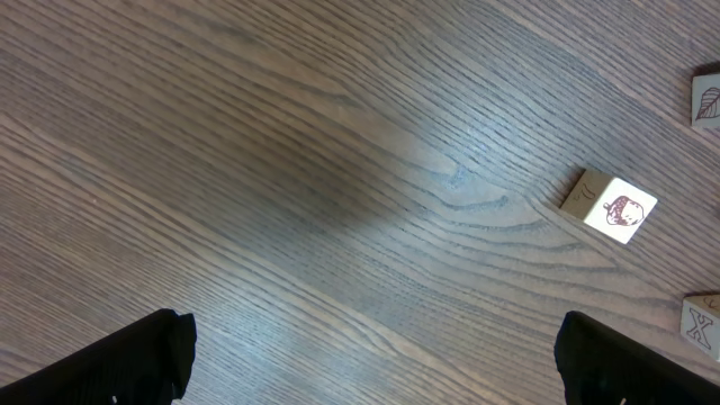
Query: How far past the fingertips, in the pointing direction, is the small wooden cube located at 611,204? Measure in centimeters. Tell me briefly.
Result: Something like 11.5 centimetres.
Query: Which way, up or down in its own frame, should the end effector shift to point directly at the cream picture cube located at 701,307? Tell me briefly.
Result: It's down.
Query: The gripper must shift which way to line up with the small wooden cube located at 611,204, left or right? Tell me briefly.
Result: My answer: right.
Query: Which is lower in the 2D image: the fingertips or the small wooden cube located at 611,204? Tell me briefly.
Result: In the 2D image, the fingertips appear lower than the small wooden cube located at 611,204.
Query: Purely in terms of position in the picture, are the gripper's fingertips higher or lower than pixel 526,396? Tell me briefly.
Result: In the picture, the gripper's fingertips appear higher than pixel 526,396.
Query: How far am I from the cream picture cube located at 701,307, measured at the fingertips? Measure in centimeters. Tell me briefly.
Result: About 26.8 centimetres straight-line.
